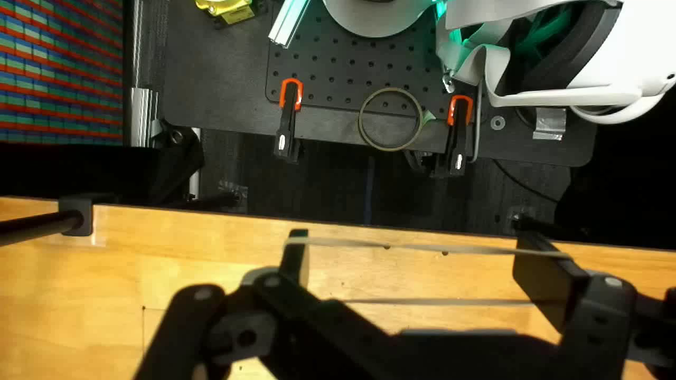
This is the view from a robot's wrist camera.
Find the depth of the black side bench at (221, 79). 567 mm
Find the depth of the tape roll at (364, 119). 559 mm
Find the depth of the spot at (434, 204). 1369 mm
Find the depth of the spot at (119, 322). 566 mm
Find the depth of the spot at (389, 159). 1366 mm
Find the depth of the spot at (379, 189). 1376 mm
